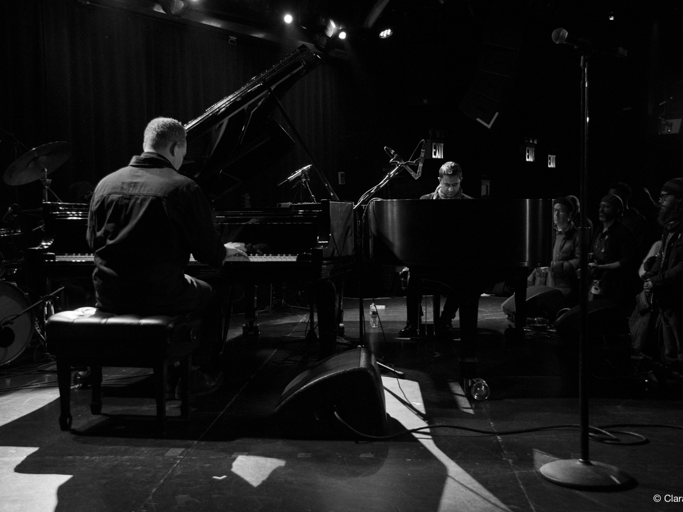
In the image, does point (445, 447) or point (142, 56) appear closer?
point (445, 447)

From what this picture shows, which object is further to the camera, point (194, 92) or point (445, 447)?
point (194, 92)

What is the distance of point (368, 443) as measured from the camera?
2.67 m

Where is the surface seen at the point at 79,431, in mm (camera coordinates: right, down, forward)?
(-1314, 881, 2874)

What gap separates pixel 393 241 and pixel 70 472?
2.12 metres

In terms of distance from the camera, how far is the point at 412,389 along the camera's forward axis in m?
3.69

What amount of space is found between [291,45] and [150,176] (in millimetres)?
6330

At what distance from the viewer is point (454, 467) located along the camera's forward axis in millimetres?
2376

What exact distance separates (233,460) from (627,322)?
3.07 metres

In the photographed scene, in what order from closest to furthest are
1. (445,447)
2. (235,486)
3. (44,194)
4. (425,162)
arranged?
(235,486)
(445,447)
(44,194)
(425,162)

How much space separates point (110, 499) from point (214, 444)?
2.11 feet

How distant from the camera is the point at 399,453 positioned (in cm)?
255

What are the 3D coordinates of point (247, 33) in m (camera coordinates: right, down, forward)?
(-1.32, -3.13, 8.05)

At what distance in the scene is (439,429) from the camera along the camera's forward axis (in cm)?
287

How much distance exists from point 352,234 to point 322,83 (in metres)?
5.68

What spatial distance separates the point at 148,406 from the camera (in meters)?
3.29

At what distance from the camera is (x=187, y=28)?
297 inches

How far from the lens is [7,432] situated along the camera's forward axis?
2.88 meters

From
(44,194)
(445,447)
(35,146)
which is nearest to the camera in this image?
(445,447)

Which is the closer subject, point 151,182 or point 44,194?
point 151,182

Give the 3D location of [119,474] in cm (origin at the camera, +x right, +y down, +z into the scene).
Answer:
(-90, 89, 232)

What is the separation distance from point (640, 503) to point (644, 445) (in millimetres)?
662

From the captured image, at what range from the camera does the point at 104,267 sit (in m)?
2.80
